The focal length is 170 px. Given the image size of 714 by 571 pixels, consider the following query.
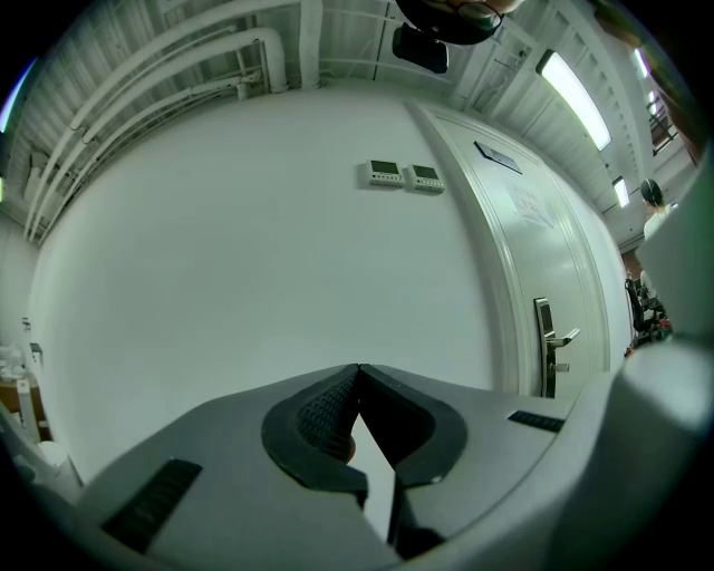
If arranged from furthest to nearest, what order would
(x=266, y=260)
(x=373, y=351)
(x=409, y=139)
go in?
(x=409, y=139) → (x=266, y=260) → (x=373, y=351)

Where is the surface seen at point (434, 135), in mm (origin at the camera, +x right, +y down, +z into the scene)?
(290, -556, 474)

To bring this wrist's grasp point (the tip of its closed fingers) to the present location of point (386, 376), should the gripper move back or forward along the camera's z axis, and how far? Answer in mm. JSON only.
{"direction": "back", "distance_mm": 21}

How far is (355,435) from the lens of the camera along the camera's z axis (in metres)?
0.214

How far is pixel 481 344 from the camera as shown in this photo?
0.927 ft

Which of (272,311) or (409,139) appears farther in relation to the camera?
(409,139)

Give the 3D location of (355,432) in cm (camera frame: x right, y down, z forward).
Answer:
(-0.2, 23.6, 21.6)

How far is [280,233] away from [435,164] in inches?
19.27

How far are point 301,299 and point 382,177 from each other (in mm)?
327

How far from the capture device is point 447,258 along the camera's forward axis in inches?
12.90

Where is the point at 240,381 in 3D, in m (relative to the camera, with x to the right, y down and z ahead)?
(-0.191, 0.162, 0.221)

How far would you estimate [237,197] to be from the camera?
0.318 metres

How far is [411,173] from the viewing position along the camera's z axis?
382 millimetres

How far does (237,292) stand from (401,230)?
13.25 inches

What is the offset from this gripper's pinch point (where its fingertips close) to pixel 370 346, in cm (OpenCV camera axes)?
(1.5, 4.8, 15.2)

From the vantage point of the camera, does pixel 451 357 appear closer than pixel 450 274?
Yes

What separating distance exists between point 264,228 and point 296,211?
7.2 cm

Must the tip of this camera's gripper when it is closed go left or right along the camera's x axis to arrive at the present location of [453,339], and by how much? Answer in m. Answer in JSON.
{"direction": "right", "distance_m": 0.171}

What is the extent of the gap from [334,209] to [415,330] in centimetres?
28.4

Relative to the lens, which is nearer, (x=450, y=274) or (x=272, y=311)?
(x=272, y=311)

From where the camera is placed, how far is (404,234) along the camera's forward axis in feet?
1.085

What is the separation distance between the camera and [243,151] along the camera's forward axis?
0.370 metres

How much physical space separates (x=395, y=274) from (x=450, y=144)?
0.564 meters

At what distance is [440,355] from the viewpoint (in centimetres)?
26.8

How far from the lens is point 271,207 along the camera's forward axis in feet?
1.040

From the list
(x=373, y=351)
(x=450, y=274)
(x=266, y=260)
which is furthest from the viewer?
(x=450, y=274)

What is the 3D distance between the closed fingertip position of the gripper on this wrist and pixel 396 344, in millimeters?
174
